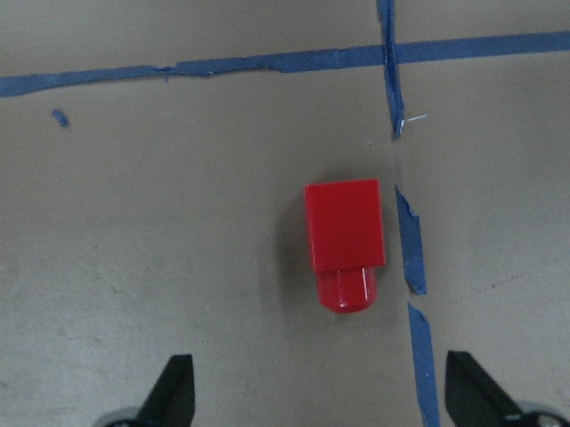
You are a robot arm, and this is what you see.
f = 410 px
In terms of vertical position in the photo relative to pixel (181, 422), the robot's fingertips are further up.
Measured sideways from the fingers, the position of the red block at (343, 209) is 1.2 centimetres to the right.
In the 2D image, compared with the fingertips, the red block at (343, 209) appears higher.
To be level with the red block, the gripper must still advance 2.0 centimetres.
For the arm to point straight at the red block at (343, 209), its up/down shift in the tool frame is 5.7 centimetres up.
